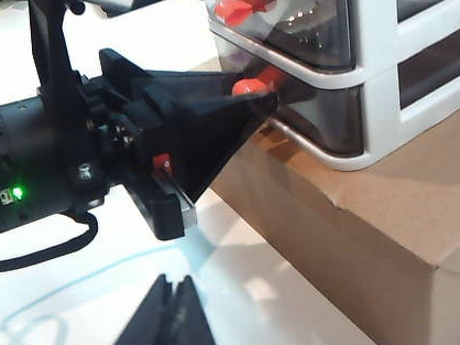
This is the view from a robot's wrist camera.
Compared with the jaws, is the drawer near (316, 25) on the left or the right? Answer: Right
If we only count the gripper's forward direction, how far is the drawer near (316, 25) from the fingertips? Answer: 14.9 centimetres
